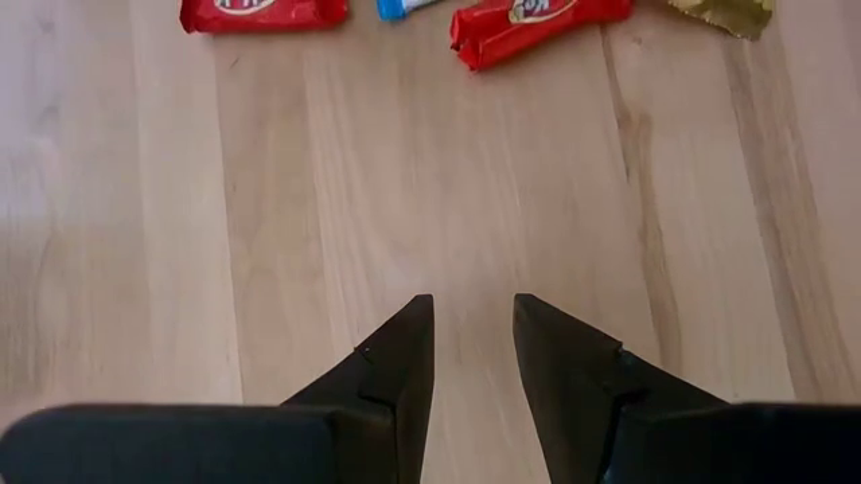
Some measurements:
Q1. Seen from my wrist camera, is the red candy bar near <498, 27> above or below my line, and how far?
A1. up 8.0cm

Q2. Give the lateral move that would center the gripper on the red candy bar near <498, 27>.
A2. right 1.7cm

